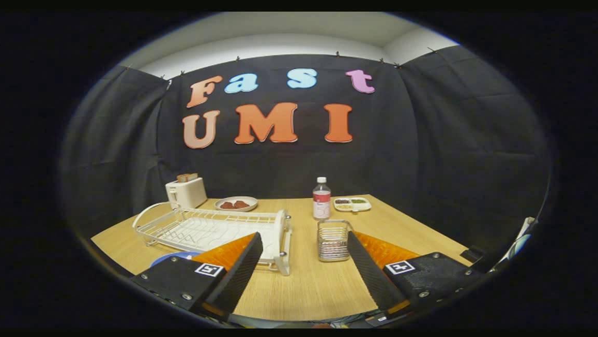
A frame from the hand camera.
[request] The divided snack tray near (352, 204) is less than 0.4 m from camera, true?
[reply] no
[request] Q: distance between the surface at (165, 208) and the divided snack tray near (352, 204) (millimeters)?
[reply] Estimated: 902 mm.
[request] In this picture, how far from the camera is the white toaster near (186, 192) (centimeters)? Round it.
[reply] Somewhere near 60 cm.
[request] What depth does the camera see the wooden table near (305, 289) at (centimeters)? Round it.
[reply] Approximately 24 cm.
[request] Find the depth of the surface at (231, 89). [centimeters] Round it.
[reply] I'd estimate 84 cm.
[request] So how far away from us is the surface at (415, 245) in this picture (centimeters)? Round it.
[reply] It's 33 cm away.
